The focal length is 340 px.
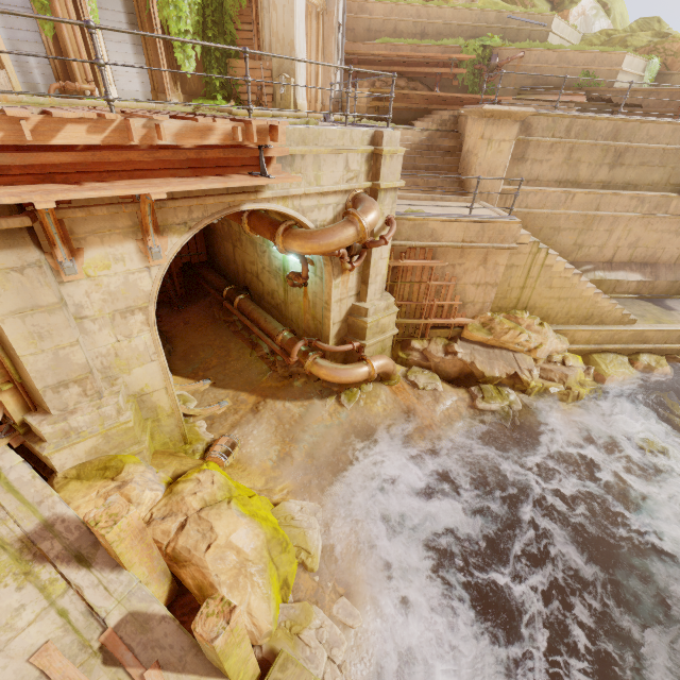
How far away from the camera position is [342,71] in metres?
15.1

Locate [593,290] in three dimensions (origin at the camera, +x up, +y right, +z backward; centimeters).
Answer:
(156, 802, -1077)

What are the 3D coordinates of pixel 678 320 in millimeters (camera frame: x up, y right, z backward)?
(709, 12208, -12266)

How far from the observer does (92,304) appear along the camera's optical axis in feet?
17.1

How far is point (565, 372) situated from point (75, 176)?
12915 millimetres

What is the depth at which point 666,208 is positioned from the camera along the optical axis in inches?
482

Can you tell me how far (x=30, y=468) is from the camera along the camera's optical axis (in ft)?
16.9

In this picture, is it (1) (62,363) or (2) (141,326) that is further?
(2) (141,326)

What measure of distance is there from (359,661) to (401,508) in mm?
2988

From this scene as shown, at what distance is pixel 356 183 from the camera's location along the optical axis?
730 centimetres

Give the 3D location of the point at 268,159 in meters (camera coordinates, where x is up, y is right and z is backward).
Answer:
(3.02, -1.20, -5.70)

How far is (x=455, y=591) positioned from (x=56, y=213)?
9.08 m

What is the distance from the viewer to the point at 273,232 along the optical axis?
24.1 ft

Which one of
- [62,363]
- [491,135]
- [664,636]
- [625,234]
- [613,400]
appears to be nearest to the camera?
[62,363]

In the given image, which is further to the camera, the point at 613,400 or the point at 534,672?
the point at 613,400

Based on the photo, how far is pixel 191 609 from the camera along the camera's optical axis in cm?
546

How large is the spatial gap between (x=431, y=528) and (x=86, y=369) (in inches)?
294

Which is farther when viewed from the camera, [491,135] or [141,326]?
[491,135]

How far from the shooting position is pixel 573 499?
8.25 meters

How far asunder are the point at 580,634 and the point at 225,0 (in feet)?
68.2

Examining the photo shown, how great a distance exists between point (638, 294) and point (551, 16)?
13836 mm

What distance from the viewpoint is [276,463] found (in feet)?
25.6

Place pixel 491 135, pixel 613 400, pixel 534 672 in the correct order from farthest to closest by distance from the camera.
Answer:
pixel 613 400
pixel 491 135
pixel 534 672
